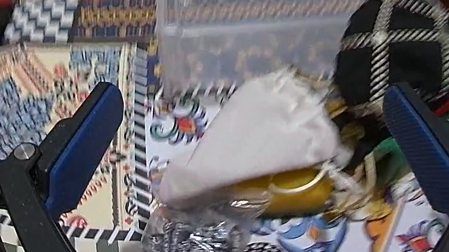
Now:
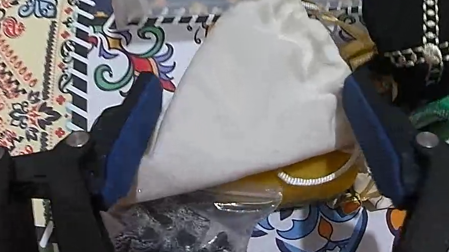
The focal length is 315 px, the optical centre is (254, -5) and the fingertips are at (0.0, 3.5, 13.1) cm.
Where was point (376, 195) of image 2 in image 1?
[351, 208]
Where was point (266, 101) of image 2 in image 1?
[263, 140]
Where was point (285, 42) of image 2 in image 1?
[280, 103]
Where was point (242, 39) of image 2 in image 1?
[250, 103]
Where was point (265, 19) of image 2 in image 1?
[267, 89]
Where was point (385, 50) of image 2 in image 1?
[351, 106]
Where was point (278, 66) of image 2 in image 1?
[273, 119]
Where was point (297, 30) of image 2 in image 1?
[289, 94]
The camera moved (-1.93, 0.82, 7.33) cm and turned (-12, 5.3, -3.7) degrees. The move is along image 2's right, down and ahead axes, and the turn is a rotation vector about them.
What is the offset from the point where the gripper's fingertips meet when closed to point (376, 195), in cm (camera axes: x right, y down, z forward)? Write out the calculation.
Match in image 1: (351, 208)
Lens distortion: large, but it mostly cancels out here
Without the rotation = (351, 208) rotated by (12, -5.3, 3.7) degrees = (301, 124)
Disparity in x = 301 − 376 = -75 px
Pixels from centre = 301 − 254 = 47 px
Depth = (focal length × move right − pixels from centre × move ahead) / disparity = (315 × (-1.93) − 47 × 7.33) / (-75) = (-607.95 − 344.51) / (-75) = -952.46 / (-75) = 12.7 cm
Right of the camera ≈ 6.2 cm
Down from the camera ≈ 10.1 cm
Offset = (right, down, depth) − fingertips = (6.2, 10.1, 12.7) − (0.0, 3.5, 13.1) = (6.2, 6.6, -0.4) cm
Between the fingers? no
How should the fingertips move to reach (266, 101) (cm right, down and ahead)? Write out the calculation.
Match in image 1: (263, 140)
Lens distortion: large, but it mostly cancels out here
Without the rotation = (263, 140) rotated by (12, -5.3, 3.7) degrees = (227, 66)
Disparity in x = 227 − 266 = -39 px
Pixels from centre = 227 − 254 = -27 px
Depth = (focal length × move right − pixels from centre × move ahead) / disparity = (315 × (-1.93) − (-27) × 7.33) / (-39) = (-607.95 − (-197.91)) / (-39) = -410.04 / (-39) = 10.5 cm
Right of the camera ≈ 0.4 cm
Down from the camera ≈ 3.7 cm
Offset = (right, down, depth) − fingertips = (0.4, 3.7, 10.5) − (0.0, 3.5, 13.1) = (0.4, 0.2, -2.6) cm
Between the fingers? maybe
